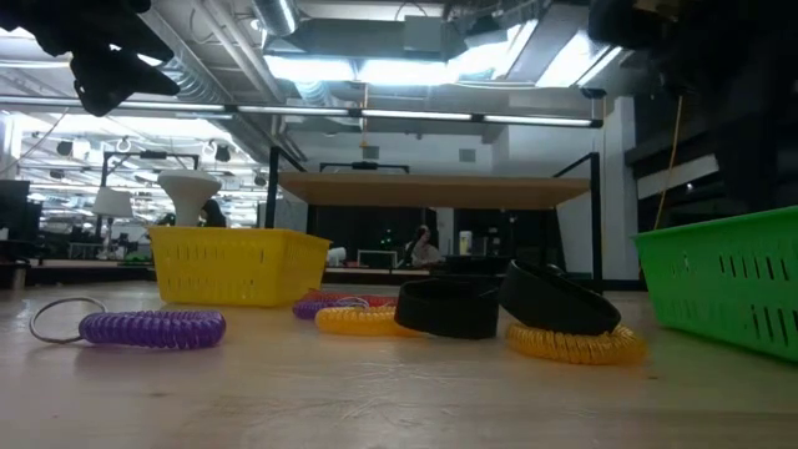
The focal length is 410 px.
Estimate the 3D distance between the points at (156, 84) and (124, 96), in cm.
9.0
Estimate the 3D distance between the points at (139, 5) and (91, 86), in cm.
9.9
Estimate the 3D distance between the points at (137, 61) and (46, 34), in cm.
6.4
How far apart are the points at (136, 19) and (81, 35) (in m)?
0.08
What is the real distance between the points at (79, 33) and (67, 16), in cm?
7.2
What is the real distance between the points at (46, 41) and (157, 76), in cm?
8.2
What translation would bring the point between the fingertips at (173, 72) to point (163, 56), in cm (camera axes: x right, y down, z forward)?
0.3, -0.6, -2.1
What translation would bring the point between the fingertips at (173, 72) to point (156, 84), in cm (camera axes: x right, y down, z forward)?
-2.1, 0.6, 1.0
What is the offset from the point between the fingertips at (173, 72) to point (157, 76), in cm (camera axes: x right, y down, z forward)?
-2.3, -0.2, 1.5
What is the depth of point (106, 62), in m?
0.36
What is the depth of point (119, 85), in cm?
36.2
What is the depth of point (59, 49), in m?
0.35
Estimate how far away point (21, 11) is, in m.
0.32
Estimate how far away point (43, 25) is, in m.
0.33
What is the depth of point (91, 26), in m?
0.31
